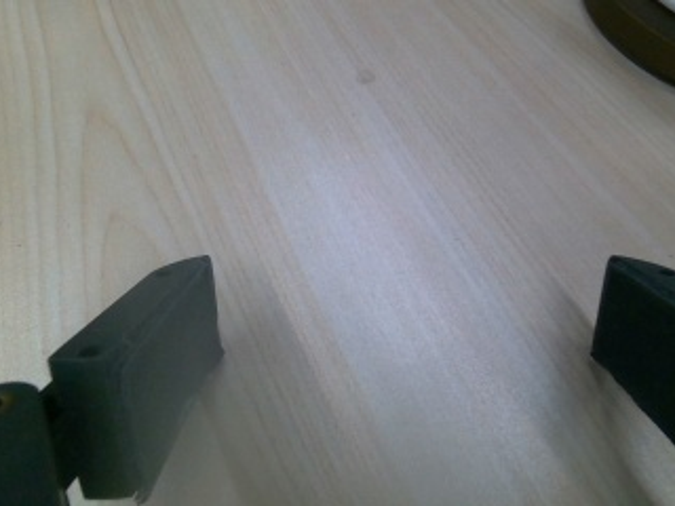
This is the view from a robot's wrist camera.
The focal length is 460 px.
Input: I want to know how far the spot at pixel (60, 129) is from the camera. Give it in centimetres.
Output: 13.7 centimetres from the camera.
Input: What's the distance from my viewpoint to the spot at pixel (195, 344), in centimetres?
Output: Approximately 8.0 centimetres.
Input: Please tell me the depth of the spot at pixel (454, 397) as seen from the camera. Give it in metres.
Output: Somewhere near 0.094 metres.
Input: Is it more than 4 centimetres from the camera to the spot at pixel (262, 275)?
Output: yes
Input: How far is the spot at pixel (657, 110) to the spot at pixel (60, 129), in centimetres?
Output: Best guess: 17.4 centimetres.
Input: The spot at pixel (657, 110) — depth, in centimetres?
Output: I'd estimate 12.8 centimetres.
